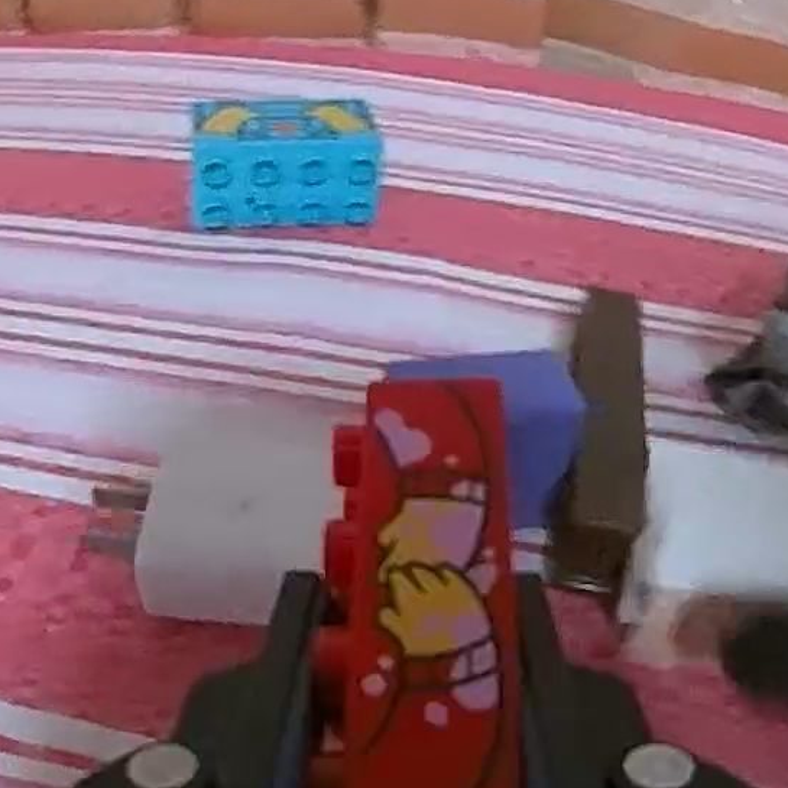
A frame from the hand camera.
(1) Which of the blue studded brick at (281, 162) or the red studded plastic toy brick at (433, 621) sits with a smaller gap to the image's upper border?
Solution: The blue studded brick.
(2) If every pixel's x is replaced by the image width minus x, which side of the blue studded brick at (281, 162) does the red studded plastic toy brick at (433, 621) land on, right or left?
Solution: Left.
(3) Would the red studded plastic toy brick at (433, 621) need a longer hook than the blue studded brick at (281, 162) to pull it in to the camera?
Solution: No.
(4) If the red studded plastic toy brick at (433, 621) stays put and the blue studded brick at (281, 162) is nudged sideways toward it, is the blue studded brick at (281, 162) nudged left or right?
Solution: Right.
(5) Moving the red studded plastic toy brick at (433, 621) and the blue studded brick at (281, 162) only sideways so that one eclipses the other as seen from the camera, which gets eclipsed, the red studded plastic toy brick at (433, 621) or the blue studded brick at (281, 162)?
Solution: The blue studded brick.
